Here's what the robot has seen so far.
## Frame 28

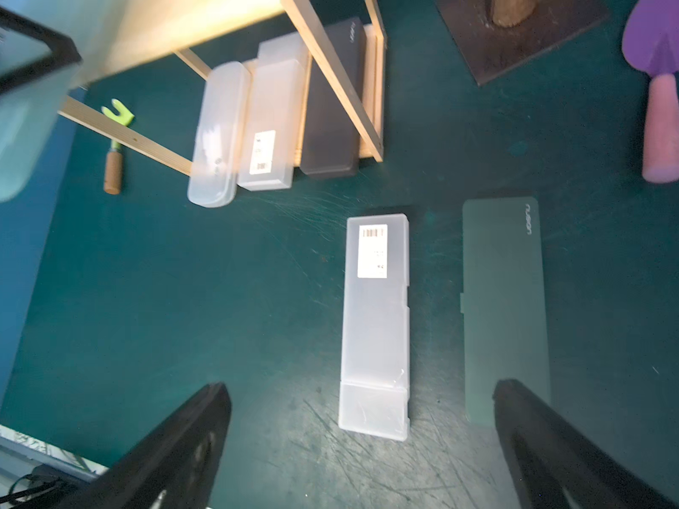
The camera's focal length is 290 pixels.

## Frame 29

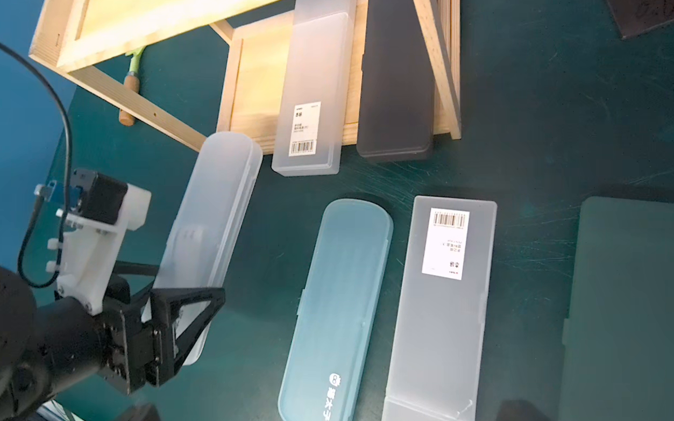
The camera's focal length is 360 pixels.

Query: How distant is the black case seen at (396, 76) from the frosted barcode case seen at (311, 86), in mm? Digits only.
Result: 94
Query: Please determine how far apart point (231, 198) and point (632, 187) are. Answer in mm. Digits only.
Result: 338
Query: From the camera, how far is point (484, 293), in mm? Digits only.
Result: 301
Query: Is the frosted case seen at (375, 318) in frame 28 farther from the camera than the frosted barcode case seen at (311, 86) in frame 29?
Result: no
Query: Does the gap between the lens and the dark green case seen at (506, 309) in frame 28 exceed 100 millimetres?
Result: yes
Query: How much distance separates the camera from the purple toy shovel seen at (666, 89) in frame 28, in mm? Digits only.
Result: 238
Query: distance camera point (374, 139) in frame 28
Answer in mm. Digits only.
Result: 329
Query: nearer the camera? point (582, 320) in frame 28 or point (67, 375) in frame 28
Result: point (582, 320) in frame 28
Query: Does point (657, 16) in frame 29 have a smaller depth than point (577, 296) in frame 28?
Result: no
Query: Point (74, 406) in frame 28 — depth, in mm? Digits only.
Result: 511
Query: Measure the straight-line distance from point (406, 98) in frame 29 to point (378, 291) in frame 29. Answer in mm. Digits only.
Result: 174
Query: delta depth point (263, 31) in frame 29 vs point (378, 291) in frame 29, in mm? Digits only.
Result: 134
